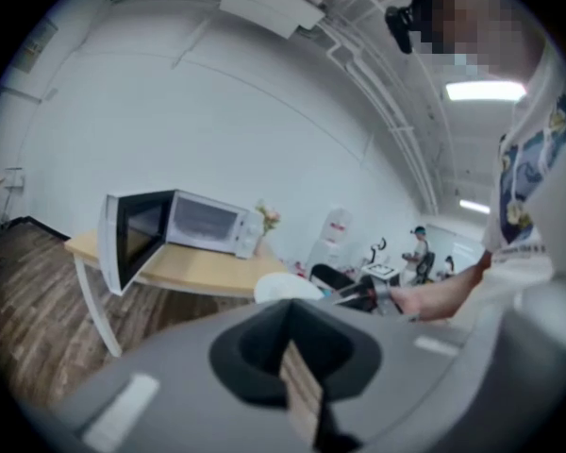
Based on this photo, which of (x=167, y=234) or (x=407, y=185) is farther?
(x=407, y=185)

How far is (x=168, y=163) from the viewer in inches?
38.95

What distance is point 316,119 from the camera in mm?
1384

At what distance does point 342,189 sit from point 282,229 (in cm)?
101.3

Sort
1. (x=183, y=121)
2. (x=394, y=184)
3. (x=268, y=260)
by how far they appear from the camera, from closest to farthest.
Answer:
(x=268, y=260), (x=183, y=121), (x=394, y=184)

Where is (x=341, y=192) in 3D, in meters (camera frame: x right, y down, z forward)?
(0.791, -0.462, 1.831)

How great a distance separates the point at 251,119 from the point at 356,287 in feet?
4.962

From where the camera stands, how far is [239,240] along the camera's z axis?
0.691 m

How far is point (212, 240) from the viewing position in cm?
65.0

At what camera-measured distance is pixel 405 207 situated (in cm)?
281.5

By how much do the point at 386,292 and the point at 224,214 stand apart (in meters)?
0.654

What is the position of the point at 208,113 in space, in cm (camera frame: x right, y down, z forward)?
(-66.1, -99.7, 99.1)

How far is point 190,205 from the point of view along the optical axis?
561 mm

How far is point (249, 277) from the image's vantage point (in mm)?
575

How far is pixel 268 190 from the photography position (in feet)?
4.682

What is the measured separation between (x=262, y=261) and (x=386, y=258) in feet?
8.532

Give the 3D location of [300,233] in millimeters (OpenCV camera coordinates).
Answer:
(217, 88, 1750)

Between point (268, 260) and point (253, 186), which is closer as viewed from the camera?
point (268, 260)

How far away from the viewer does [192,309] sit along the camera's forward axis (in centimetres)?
102.7

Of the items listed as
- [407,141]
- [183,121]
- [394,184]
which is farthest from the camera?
[394,184]

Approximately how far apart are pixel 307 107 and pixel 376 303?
1833 mm

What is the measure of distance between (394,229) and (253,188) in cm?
334.6

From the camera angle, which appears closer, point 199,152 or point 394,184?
point 199,152
